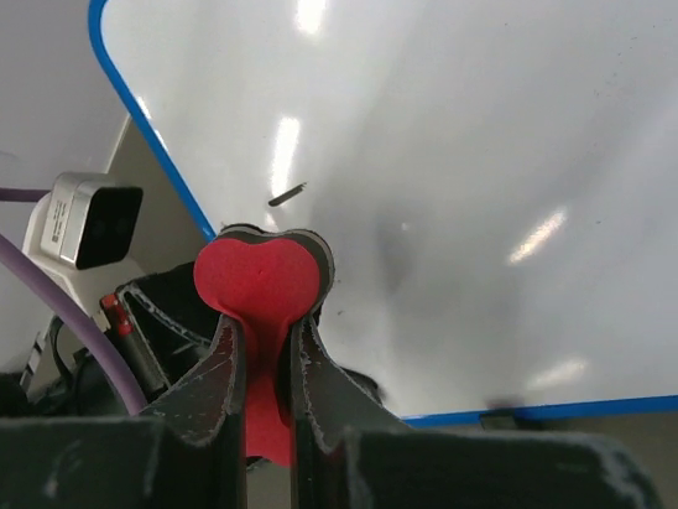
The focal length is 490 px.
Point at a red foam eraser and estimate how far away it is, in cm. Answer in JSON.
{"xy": [264, 285], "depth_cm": 12.9}
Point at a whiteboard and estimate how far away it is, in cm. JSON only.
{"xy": [475, 115], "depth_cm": 14.0}
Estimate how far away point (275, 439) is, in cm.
12.6
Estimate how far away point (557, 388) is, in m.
0.182
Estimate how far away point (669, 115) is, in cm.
12.3
